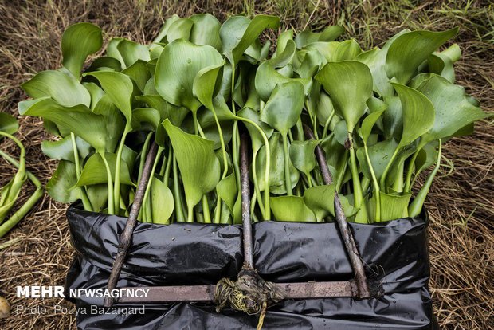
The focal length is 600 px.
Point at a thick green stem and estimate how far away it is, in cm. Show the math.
Location: (266, 167)
Edge pixels: (256, 123), (270, 218)
Size in pixels = √((270 - 256)² + (218 - 123)²) = 96 px
Actual size ≈ 15.2 cm
Depth = focal length × actual size / size in pixels = 600 × 15.2 / 96 = 95.0 cm
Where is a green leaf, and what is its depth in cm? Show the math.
Location: (194, 163)
Edge pixels: (167, 119), (205, 193)
Size in pixels = √((205 - 167)² + (193 - 119)²) = 83 px
Actual size ≈ 12.9 cm
Depth = focal length × actual size / size in pixels = 600 × 12.9 / 83 = 93.3 cm
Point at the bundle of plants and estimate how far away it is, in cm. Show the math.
Location: (258, 100)
Edge pixels: (22, 112), (484, 115)
Size in pixels = √((484 - 22)² + (115 - 112)²) = 462 px
Actual size ≈ 77.0 cm
Depth = focal length × actual size / size in pixels = 600 × 77.0 / 462 = 100.0 cm
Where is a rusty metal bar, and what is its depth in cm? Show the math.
Location: (208, 292)
Edge pixels: (119, 297), (356, 288)
Size in pixels = √((356 - 119)² + (297 - 288)²) = 237 px
Actual size ≈ 35.1 cm
Depth = focal length × actual size / size in pixels = 600 × 35.1 / 237 = 88.9 cm
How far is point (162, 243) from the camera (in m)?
0.909
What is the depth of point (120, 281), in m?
0.924
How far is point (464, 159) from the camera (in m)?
1.294
